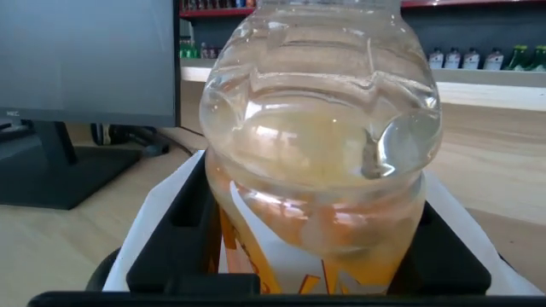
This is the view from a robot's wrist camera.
- How far back from the lens is point (470, 80)? Answer in centimetres. Round it. Digits only.
= 22
- Estimate how far from the lens point (134, 106) is. Answer in centimetres. Round it. Digits only.
= 38
- Using depth, how far is point (470, 80) from point (98, 172)? Answer in centimetres. Round it. Digits only.
= 50
- Not the pixel distance, the real one: how far is point (159, 23) from point (113, 72)? Answer in centimetres. Round it. Digits only.
= 9
- i need the depth for point (98, 172)
Answer in centimetres. Round it. Digits only.
= 44
- Distance from point (134, 106) to point (19, 199)? Answer in centimetres. Round it. Digits only.
= 20
- How far away does point (159, 23) sit from the point where this was shot? Answer in centimetres. Round it. Digits only.
= 36
- Camera distance of point (113, 72)? Answer in centimetres. Round it. Digits only.
= 38
